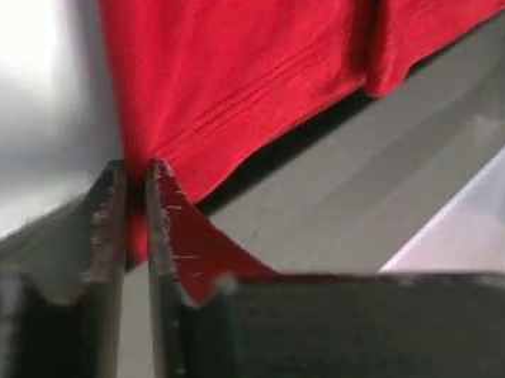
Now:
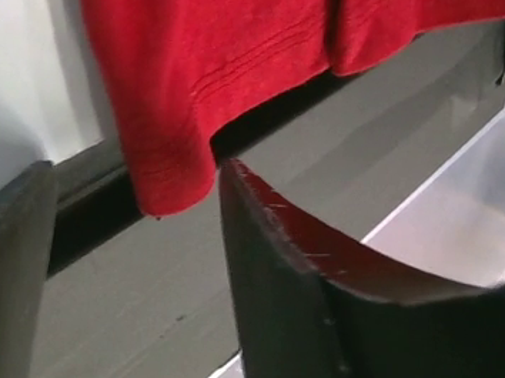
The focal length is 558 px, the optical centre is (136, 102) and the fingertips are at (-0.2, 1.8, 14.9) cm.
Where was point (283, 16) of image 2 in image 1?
[296, 38]
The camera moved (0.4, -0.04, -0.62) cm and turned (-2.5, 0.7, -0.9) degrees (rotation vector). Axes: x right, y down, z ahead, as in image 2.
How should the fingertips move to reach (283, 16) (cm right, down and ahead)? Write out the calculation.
Same point in image 1: (296, 38)
Lens distortion: small
Corrected for the turn = (296, 38) rotated by (2.5, -0.7, 0.9) degrees = (291, 16)
Parallax in x = 291 - 283 = 8 px, too small to triangulate
Estimated depth ≈ 18.4 cm
Right of the camera = (x - centre x) · depth / focal length = (283 - 136) · 18.4 / 558 = 4.8 cm
Down from the camera = (y - centre y) · depth / focal length = (16 - 102) · 18.4 / 558 = -2.8 cm
Offset = (right, down, depth) - fingertips = (4.8, -2.8, 18.4) - (-0.2, 1.8, 14.9) = (5.0, -4.6, 3.5) cm
Is that point where the fingertips would close? no
